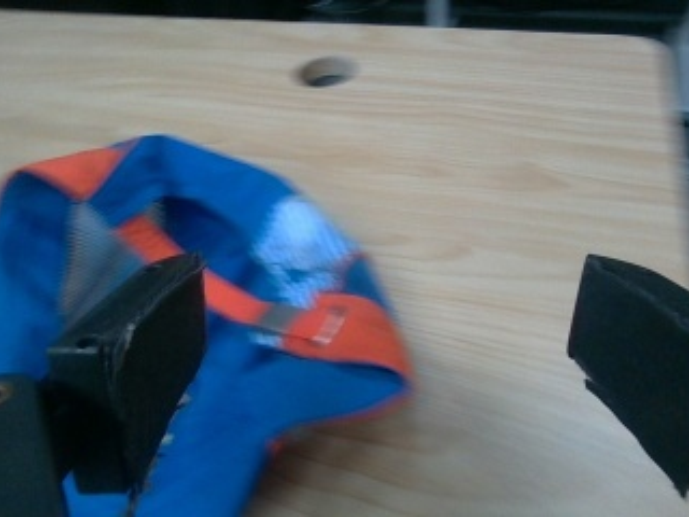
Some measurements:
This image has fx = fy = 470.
Q1. Which is farther out, the point at (186, 276) or the point at (82, 48)?
A1. The point at (82, 48)

Q2. Which is farther out, the point at (614, 369) or the point at (102, 386)?
A2. The point at (614, 369)

Q3. Kindly provide the distance between the point at (463, 453) and the point at (82, 48). (in meters)
A3. 0.52 metres

Q4. What's the distance from my viewpoint to the point at (429, 358) (meters)?
A4. 0.21 metres

Q5. What's the camera depth reading for the point at (463, 453) (meters)?
A5. 0.18 metres

Q6. The point at (280, 311): less than 0.1 metres from camera? (yes/no)
A6. No

